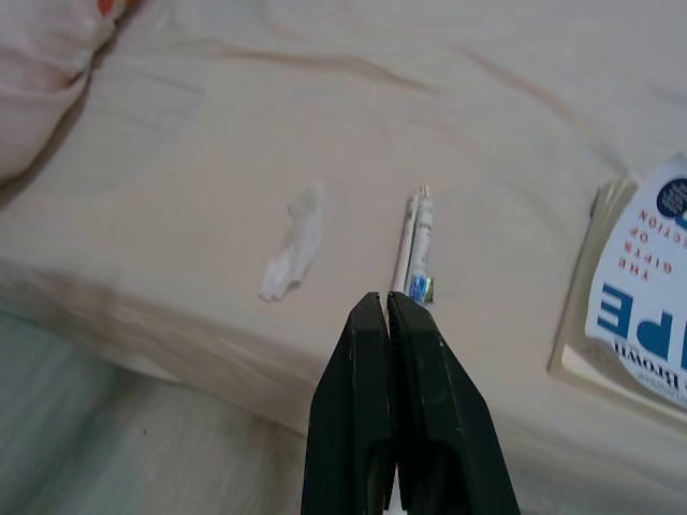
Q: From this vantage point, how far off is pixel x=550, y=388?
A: Somewhere near 270 millimeters.
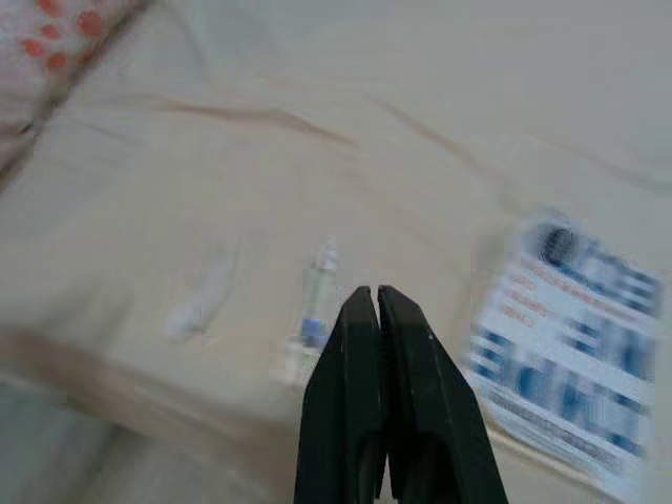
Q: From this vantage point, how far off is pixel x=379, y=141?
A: Somewhere near 415 millimeters.
